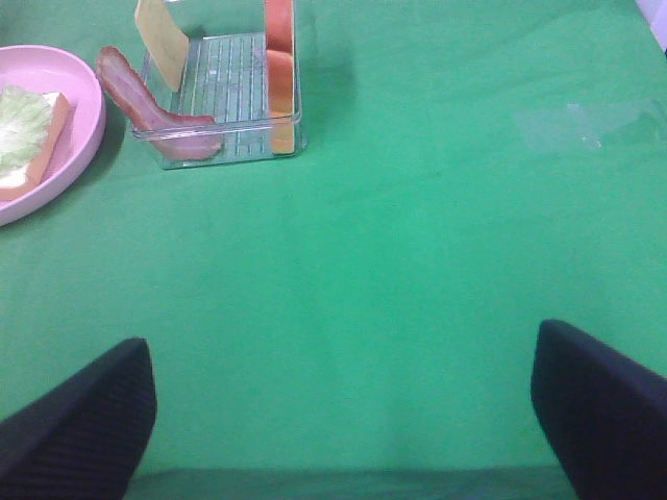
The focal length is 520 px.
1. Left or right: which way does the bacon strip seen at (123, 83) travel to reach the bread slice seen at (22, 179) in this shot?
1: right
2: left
2
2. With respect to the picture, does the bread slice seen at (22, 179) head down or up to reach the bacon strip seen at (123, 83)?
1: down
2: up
2
